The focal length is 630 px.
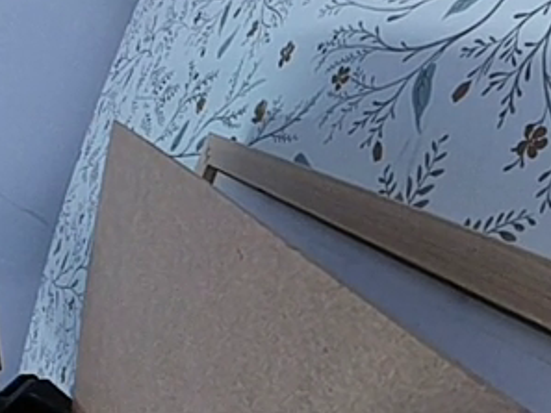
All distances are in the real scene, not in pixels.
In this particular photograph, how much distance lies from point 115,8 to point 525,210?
2.598 feet

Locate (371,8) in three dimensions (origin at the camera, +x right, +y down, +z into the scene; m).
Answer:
(0.049, -0.106, 0.322)

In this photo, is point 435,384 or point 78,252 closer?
point 435,384

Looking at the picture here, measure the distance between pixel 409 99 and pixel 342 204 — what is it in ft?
0.205

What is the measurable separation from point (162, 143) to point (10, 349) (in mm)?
491

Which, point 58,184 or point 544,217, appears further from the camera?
point 58,184

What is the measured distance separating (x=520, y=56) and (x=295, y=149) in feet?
0.479

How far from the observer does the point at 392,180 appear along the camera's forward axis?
0.870 feet

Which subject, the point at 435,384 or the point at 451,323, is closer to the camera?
the point at 435,384

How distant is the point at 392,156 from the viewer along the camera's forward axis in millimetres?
270

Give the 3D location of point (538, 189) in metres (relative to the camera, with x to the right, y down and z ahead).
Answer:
(0.088, -0.006, 0.199)

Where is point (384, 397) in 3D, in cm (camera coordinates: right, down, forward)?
(1.9, 3.5, 11.0)

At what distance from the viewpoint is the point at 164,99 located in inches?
22.64

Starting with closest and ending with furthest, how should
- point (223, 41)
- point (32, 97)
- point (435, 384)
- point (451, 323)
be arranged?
point (435, 384), point (451, 323), point (223, 41), point (32, 97)

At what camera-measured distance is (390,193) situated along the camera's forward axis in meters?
0.264

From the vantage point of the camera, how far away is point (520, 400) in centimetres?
16.1

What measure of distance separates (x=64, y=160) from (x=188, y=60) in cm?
38.4

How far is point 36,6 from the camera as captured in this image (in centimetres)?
81.8

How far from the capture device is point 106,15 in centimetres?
86.4

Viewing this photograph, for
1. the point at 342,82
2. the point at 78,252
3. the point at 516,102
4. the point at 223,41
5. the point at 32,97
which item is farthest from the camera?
the point at 32,97

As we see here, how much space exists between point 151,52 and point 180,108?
0.181 meters

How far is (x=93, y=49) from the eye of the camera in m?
0.860

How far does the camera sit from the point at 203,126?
1.537ft
